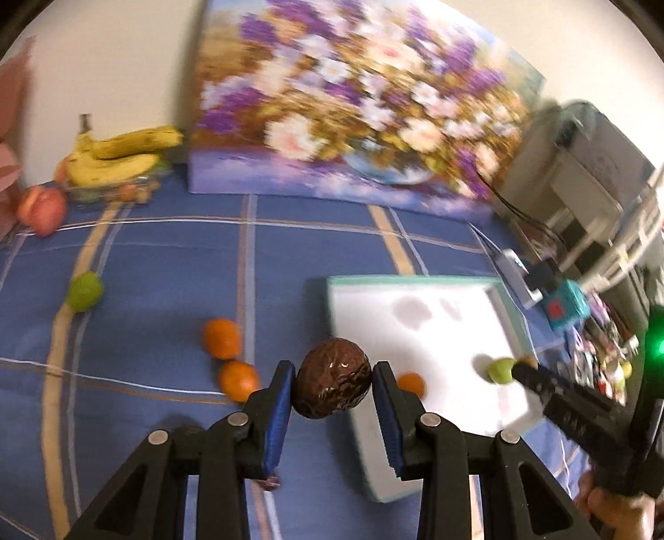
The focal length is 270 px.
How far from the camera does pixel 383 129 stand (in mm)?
376

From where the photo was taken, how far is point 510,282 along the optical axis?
447 millimetres

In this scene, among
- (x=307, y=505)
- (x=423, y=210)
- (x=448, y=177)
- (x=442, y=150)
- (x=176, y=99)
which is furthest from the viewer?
(x=423, y=210)

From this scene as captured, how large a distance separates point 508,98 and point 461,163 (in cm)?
17.9

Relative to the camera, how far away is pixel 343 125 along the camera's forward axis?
0.36 meters

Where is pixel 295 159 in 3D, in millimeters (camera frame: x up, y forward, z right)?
(166, 381, -54)

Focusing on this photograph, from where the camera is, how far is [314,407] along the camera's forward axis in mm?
97

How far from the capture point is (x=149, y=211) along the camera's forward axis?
1.068 feet

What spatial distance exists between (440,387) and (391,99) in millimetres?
401

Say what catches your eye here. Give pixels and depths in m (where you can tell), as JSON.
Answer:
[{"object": "green fruit", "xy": [84, 290]}, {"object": "dark brown wrinkled fruit", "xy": [331, 376], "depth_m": 0.101}, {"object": "flower painting", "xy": [352, 117], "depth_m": 0.356}, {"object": "white tray", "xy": [419, 290], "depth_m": 0.347}]

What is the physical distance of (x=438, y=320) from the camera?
1.088ft

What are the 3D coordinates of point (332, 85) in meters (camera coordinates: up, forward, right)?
(0.261, 0.319, 0.002)

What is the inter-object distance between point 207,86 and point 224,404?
15.12 inches

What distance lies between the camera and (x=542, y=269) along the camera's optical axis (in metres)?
0.38

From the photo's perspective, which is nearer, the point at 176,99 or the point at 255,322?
the point at 255,322

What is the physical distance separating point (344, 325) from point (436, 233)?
0.28 m

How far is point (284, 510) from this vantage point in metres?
0.16

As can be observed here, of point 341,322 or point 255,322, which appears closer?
point 255,322
